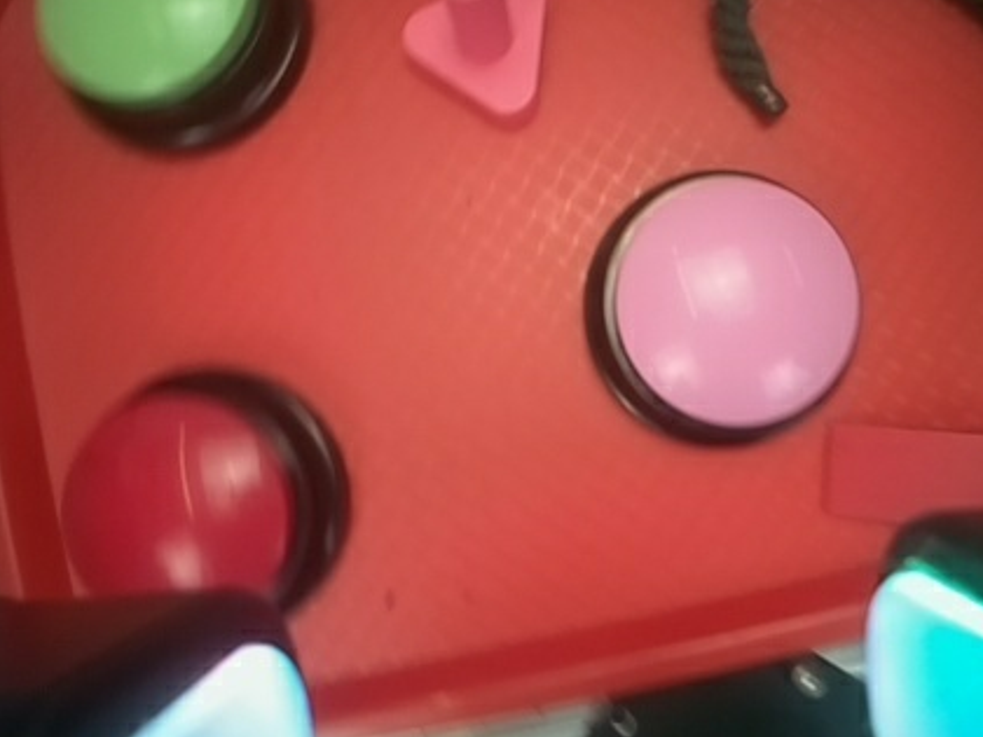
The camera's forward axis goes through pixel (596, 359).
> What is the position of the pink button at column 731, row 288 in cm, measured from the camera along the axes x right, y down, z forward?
(4.0, -2.1, 22.8)
